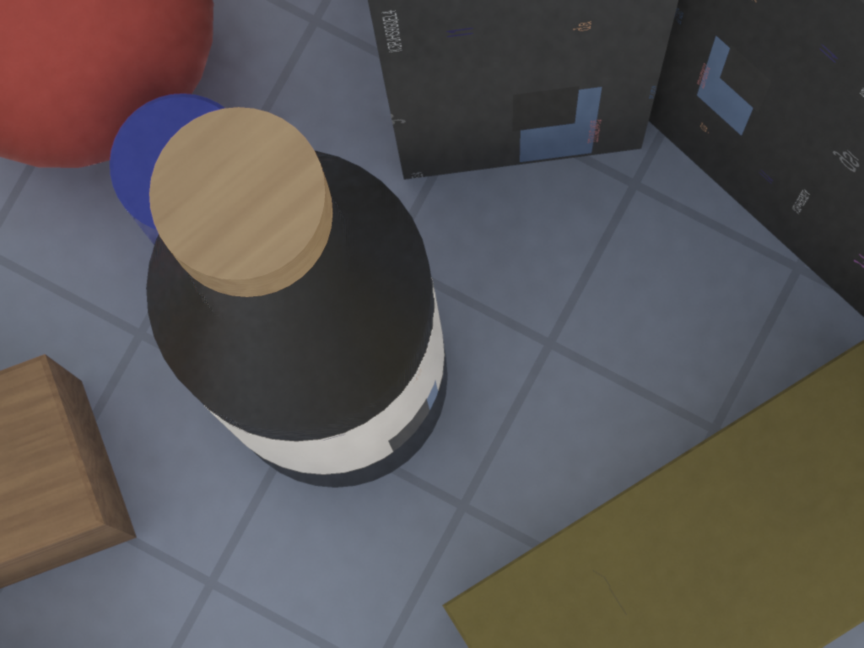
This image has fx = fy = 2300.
[request] Is the gap between the camera and the bottle at 294,299 smaller than 40 in? Yes or no?
[reply] yes
[request] Give me the depth of the spot at 197,158. Report lengths in inches. Roughly is fine. Digits only.
[reply] 15
[request] I want to know how far the spot at 52,94 is from the camera. Report lengths in inches. Roughly is fine. Digits only.
[reply] 22
[request] distance camera the spot at 360,262
Report lengths in inches. Roughly is fine. Digits only.
[reply] 18
[request] Measure the straight-line distance from the bottle at 294,299 to the spot at 390,635. Report lengths in inches. Roughly is fine. Digits only.
[reply] 8
[request] Range to the spot at 375,1, in inches? Roughly is fine. Digits only.
[reply] 18
[request] Camera distance of the spot at 390,635, in inches? Roughly is fine. Digits only.
[reply] 24
[request] Along the viewing direction, how far away is the spot at 723,129, in inches? Roughly is fine. Digits only.
[reply] 23
